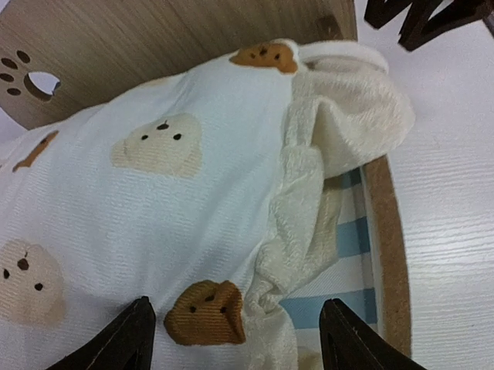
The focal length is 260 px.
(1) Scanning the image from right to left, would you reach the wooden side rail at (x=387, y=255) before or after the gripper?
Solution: before
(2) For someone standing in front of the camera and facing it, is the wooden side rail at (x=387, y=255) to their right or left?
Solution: left
